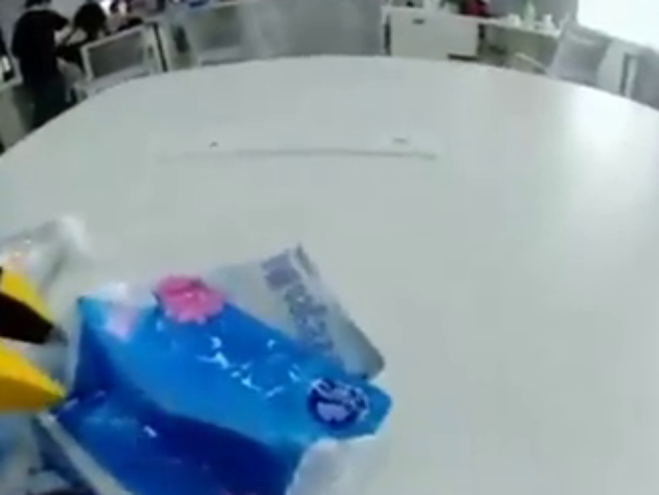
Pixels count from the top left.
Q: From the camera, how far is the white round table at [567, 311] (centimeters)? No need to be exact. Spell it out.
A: Twenty-three centimetres
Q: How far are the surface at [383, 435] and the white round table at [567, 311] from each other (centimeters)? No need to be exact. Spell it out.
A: Fourteen centimetres
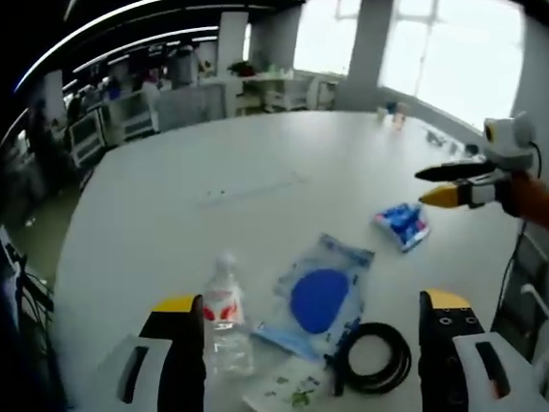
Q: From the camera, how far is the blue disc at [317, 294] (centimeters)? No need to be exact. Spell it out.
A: Twenty-eight centimetres
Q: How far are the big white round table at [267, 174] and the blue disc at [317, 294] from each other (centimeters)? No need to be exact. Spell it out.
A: Thirty-five centimetres
